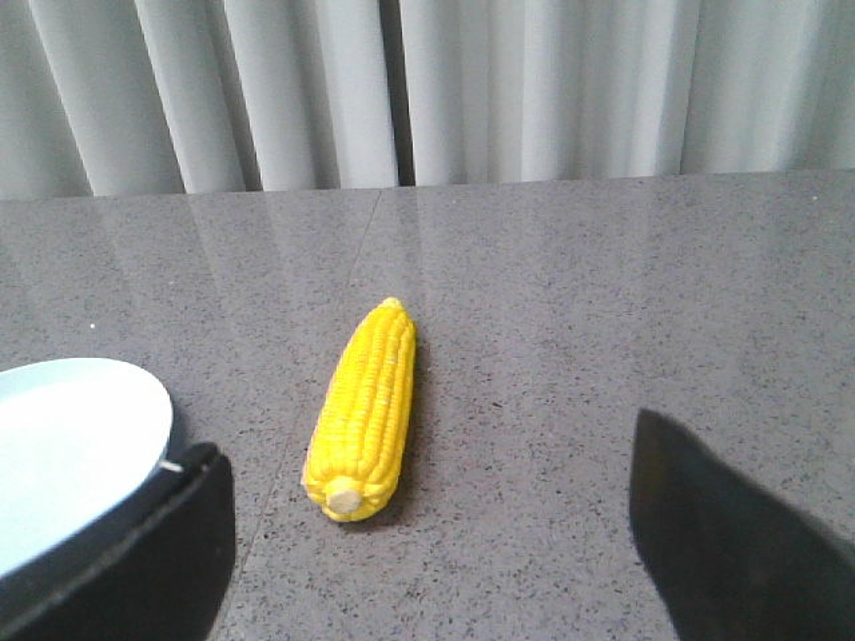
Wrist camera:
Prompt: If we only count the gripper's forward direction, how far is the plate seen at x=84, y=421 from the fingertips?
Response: 0.263 metres.

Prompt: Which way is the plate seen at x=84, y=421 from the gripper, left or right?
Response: Left.

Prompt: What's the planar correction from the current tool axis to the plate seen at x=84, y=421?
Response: Left by 0.216 metres, down by 0.142 metres.

